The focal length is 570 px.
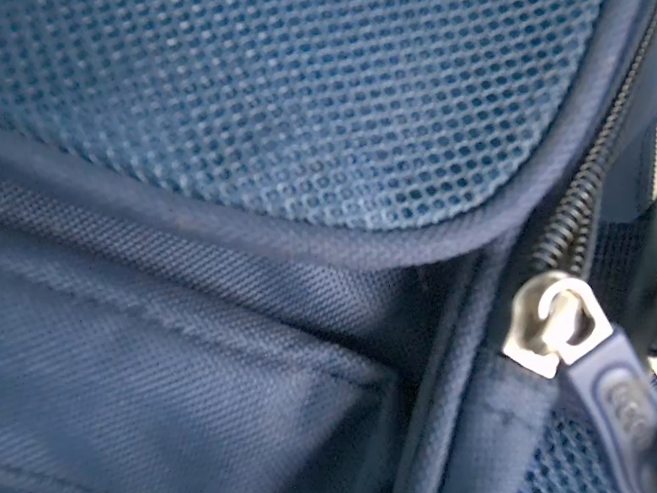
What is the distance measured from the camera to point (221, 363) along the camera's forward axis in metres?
0.092

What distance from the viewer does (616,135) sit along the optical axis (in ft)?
0.277

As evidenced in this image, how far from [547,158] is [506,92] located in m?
0.010

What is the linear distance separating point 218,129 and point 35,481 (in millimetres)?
61

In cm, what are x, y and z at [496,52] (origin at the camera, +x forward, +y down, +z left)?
(7.9, -2.5, -2.4)

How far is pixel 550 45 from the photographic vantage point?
80 mm

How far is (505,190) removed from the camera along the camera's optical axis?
0.074m

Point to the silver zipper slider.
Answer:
(554, 318)

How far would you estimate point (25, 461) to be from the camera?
0.300 feet

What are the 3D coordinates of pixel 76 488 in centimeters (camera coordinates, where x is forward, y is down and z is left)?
(9.2, 3.6, 3.9)

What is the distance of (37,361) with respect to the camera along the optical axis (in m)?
0.090

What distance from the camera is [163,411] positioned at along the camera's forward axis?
0.092m

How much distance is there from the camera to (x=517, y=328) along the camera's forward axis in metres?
0.076

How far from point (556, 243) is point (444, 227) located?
0.062ft
